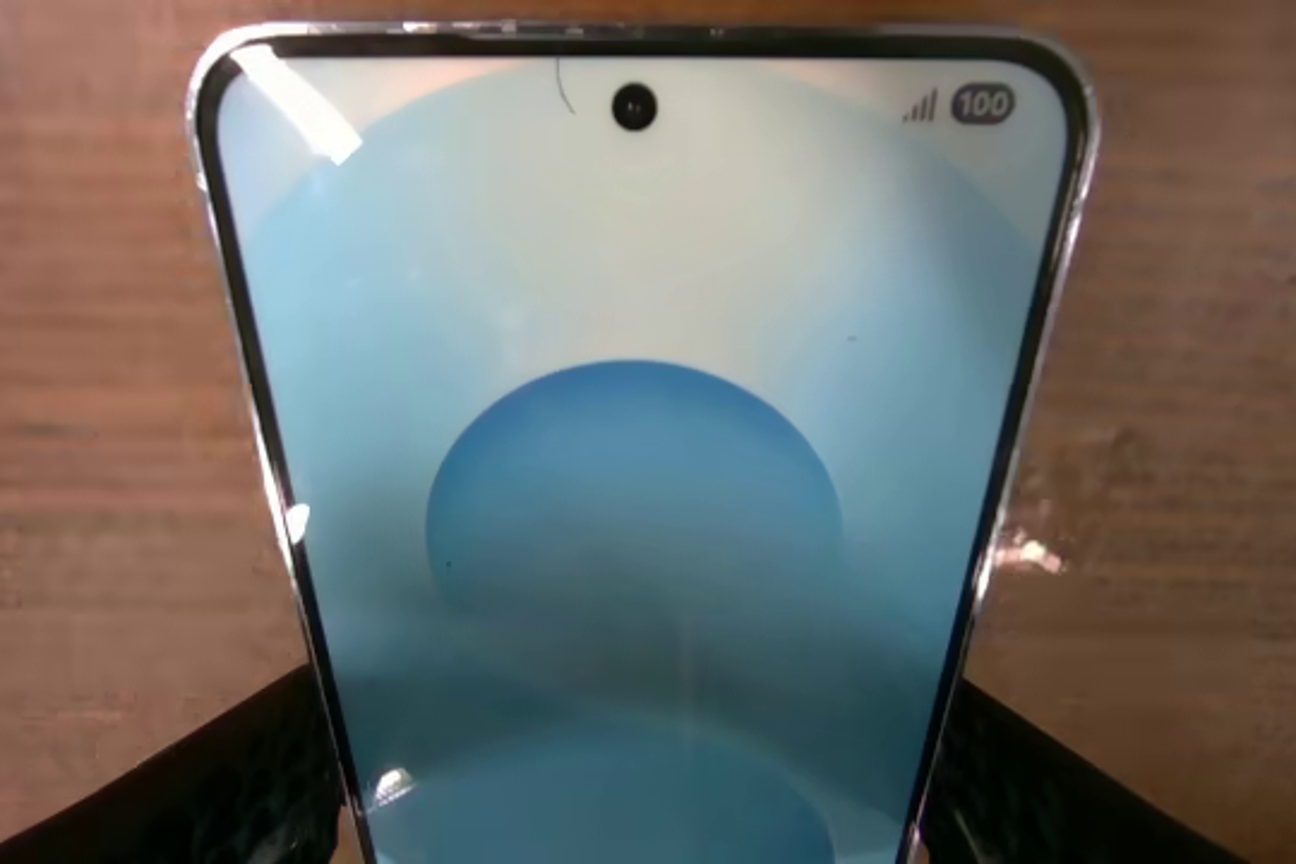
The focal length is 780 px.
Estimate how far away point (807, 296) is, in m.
0.068
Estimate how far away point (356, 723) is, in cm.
9.0
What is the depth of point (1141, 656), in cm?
9.4
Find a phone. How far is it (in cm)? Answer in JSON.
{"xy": [644, 262], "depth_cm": 6.7}
